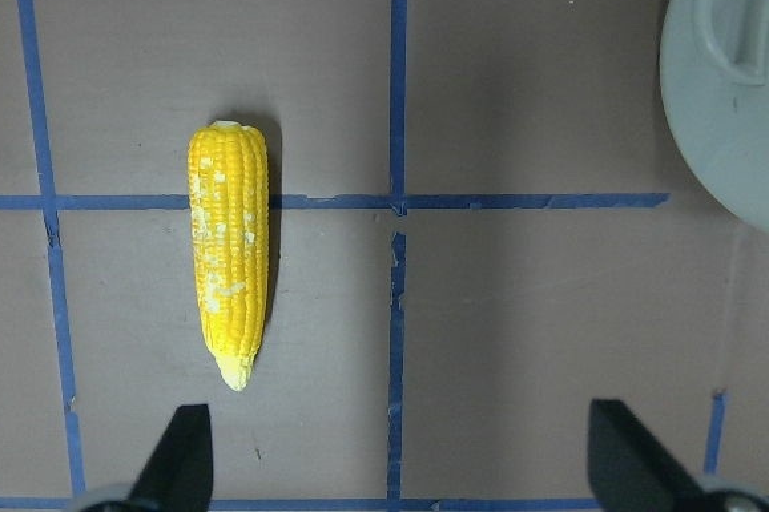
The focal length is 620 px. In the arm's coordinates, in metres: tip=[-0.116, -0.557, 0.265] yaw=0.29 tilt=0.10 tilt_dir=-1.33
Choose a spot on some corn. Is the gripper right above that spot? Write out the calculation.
Corn: at (229, 261)
Going straight down, the gripper lands at: (366, 198)
Error right in the picture ≈ -0.088 m
Error up in the picture ≈ -0.032 m
Picture right, in the arm's axes = (cos(yaw), sin(yaw)) = (cos(0.29), sin(0.29)) = (0.958, 0.286)
Picture up, in the arm's axes = (-sin(yaw), cos(yaw)) = (-0.286, 0.958)
Move = error right · picture right + error up · picture up = -0.088 · (0.958, 0.286) + (-0.032) · (-0.286, 0.958) = (-0.075, -0.056) m
New position = tip + move = (-0.116, -0.557) + (-0.075, -0.056) = (-0.191, -0.613) m
Length of the move = √((-0.075)² + (-0.056)²) = 0.094 m
Lined up (within 0.02 m)? 0.094 ≥ 0.02, so no
